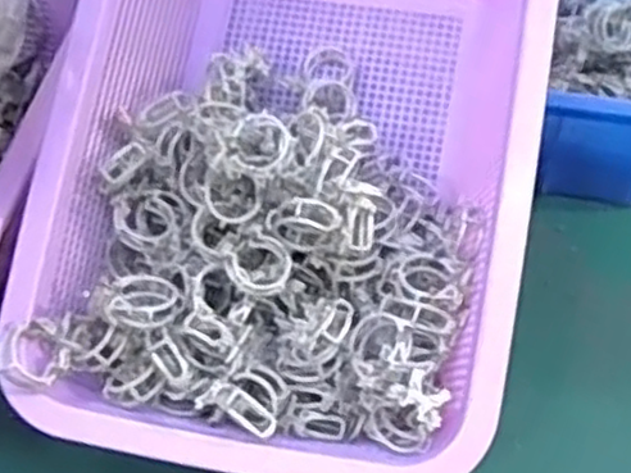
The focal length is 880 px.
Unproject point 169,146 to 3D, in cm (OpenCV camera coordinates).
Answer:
(-6.1, -3.7, 38.9)

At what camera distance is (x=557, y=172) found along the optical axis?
45.4 centimetres

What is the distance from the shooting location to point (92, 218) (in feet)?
1.245

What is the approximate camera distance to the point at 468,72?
0.428 m

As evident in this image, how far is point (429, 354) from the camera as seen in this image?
0.341m

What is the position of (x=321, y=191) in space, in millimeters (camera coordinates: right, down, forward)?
(3, -16, 341)

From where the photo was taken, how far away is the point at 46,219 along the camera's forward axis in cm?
36.1

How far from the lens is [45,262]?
0.360 m

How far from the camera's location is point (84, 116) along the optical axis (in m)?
0.373

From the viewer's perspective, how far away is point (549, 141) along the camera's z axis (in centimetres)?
43.9

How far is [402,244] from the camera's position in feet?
1.200
